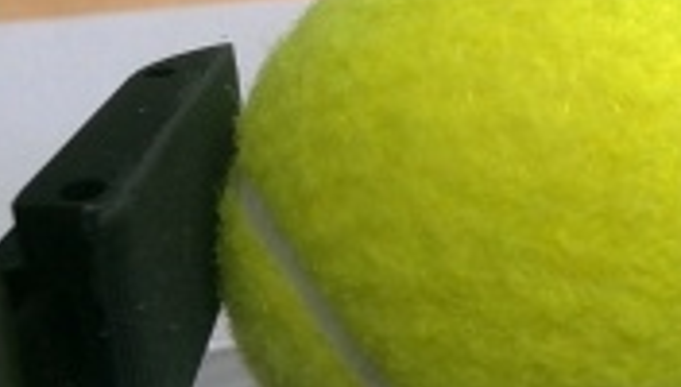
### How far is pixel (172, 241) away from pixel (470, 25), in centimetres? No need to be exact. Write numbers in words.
Four centimetres

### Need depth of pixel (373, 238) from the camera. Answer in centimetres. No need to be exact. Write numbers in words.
Eight centimetres

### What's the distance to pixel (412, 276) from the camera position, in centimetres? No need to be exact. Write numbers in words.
Eight centimetres

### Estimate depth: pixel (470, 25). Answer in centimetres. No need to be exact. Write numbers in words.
Eight centimetres

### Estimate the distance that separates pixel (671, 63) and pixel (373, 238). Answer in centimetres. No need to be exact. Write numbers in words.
Three centimetres

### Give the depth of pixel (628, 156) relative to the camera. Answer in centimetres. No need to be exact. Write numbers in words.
Seven centimetres

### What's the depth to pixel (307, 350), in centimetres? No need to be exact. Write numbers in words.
Nine centimetres

